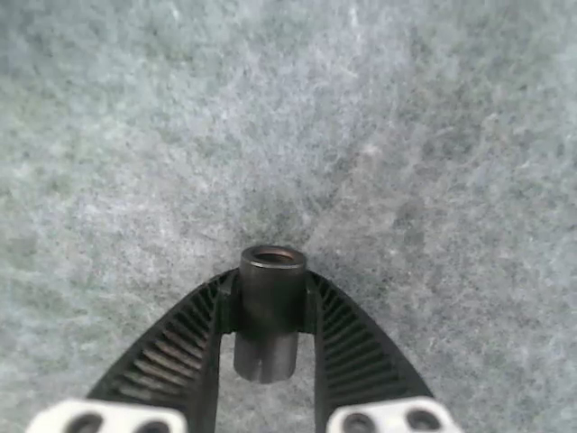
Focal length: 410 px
The spot at (273, 310) lies at roughly 10.7 centimetres from the camera.
The picture puts the spot at (135, 97) at a depth of 11.1 centimetres.
The spot at (178, 153) has a depth from the camera of 11.4 centimetres.
